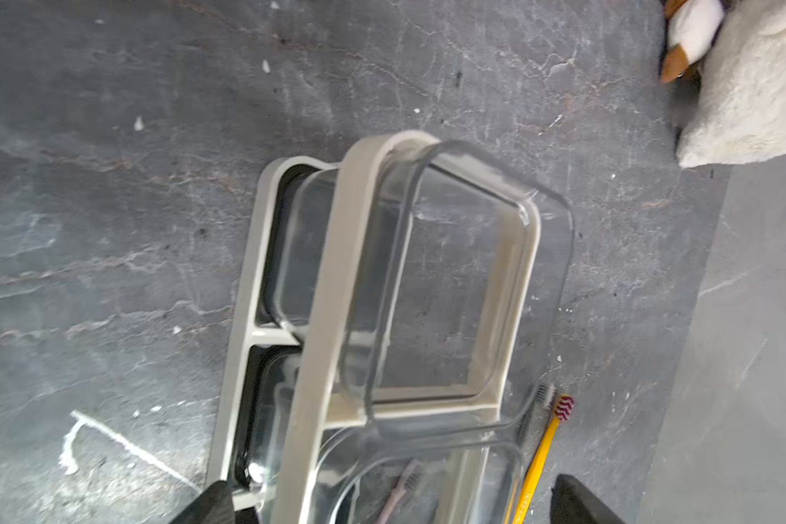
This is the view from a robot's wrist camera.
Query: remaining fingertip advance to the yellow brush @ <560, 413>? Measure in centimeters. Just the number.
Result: 21.4
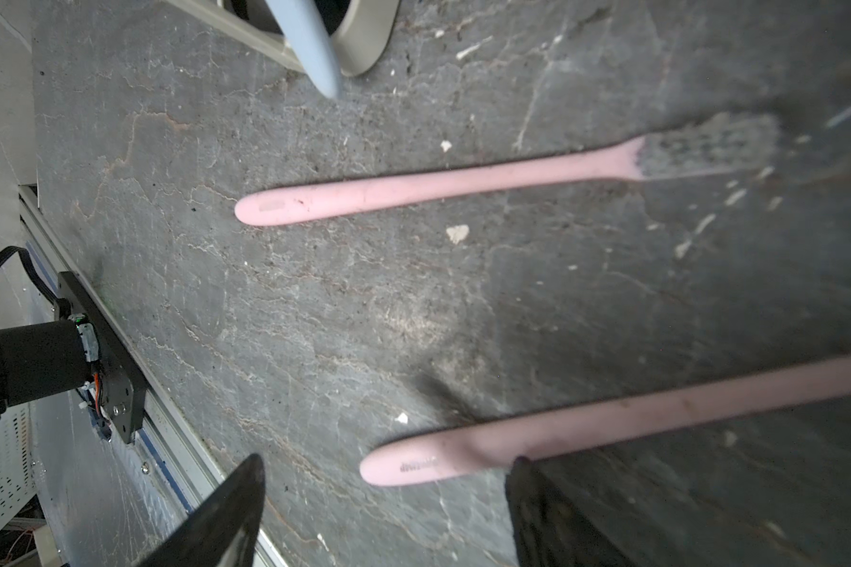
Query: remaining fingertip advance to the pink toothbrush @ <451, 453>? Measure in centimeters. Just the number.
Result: 1.6
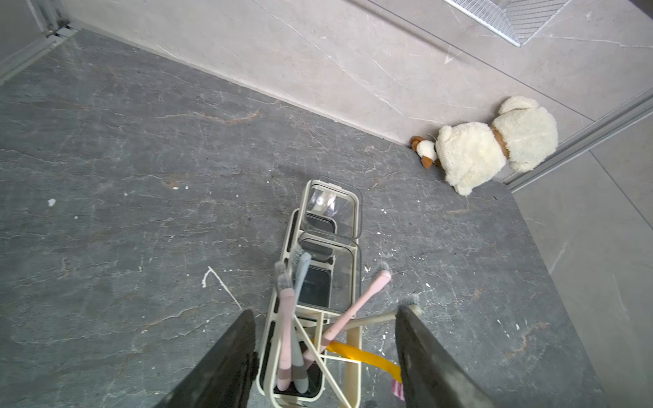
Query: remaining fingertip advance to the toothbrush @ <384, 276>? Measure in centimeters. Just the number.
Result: 8.3
